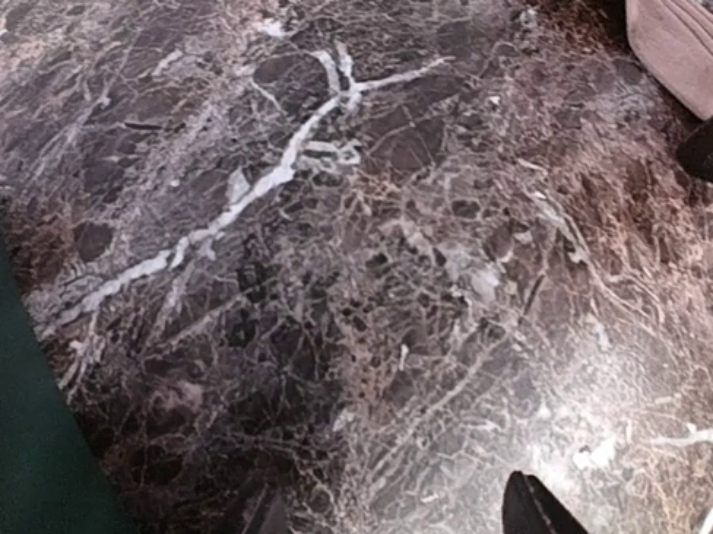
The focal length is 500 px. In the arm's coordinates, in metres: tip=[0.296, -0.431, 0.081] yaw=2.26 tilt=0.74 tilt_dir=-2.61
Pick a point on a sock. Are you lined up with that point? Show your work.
Sock: pixel (681, 43)
Where the gripper would land if lowered straight down: (365, 463)
Gap right in the image ≈ 0.171 m
Gap up in the image ≈ 0.191 m
Image right, in the arm's axes = (cos(yaw), sin(yaw)) = (cos(2.26), sin(2.26)) = (-0.636, 0.772)
Image up, in the arm's axes = (-sin(yaw), cos(yaw)) = (-0.772, -0.636)
Move = gap right * image right + gap up * image up = 0.171 * (-0.636, 0.772) + 0.191 * (-0.772, -0.636) = (-0.256, 0.011) m
Target = tip + move = (0.296, -0.431) + (-0.256, 0.011) = (0.040, -0.420) m
Length of the move = sqrt((-0.256)^2 + 0.011^2) = 0.256 m
Lined up (within 0.02 m)? 0.256 >= 0.02, so no
